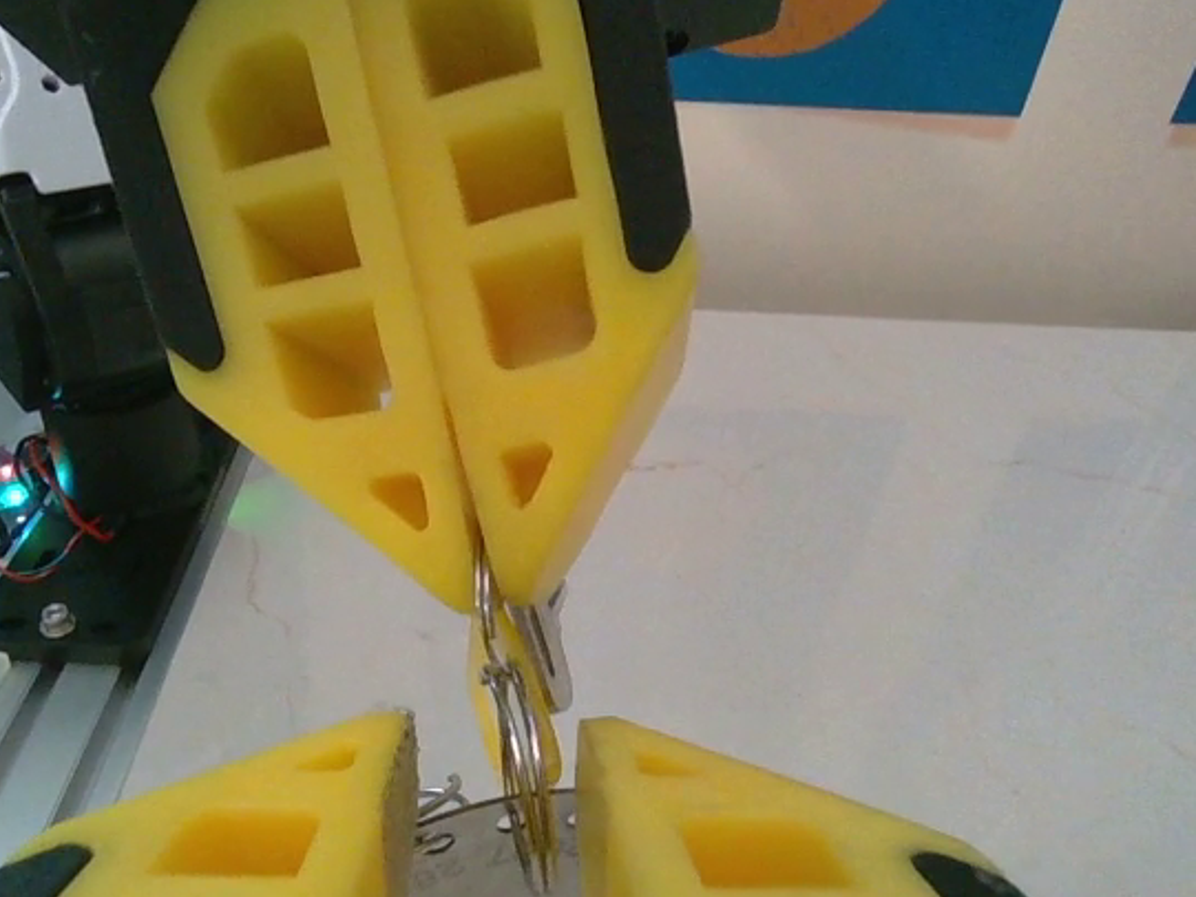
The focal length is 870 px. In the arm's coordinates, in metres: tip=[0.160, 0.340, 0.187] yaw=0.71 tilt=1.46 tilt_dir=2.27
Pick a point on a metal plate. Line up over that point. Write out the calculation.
Metal plate: at (467, 887)
Spot straight below the gripper: (496, 756)
Gap right in the picture ≈ 0.003 m
Gap up in the picture ≈ 0.086 m, ignoring height (the point only appears below the landing spot because of the viewpoint)
Picture right, in the arm's axes = (cos(yaw), sin(yaw)) = (cos(0.71), sin(0.71)) = (0.758, 0.652)
Picture up, in the arm's axes = (-sin(yaw), cos(yaw)) = (-0.652, 0.758)
Move = gap right * picture right + gap up * picture up = 0.003 * (0.758, 0.652) + 0.086 * (-0.652, 0.758) = (-0.054, 0.067) m
Goal = tip + move = (0.160, 0.340) + (-0.054, 0.067) = (0.106, 0.407) m
Distance to move = sqrt((-0.054)^2 + 0.067^2) = 0.086 m
Lined up to begin with (within 0.02 m)? 0.086 >= 0.02, so no
